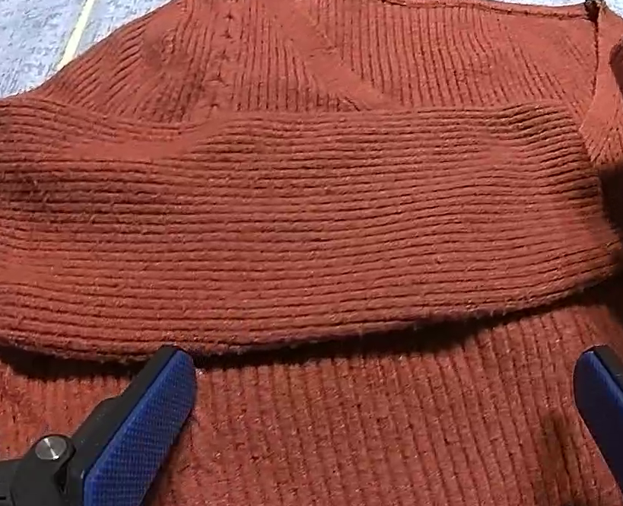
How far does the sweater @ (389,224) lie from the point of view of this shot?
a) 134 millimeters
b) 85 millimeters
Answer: a)
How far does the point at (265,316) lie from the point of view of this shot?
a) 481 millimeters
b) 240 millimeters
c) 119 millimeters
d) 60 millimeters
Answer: c)
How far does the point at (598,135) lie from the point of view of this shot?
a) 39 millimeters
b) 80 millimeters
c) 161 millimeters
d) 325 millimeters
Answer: c)
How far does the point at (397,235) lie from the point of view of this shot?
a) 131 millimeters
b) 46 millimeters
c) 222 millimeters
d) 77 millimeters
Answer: a)
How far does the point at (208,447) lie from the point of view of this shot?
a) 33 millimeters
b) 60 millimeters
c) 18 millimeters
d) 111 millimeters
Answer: d)
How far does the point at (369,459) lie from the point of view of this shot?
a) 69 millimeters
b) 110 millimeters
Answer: b)
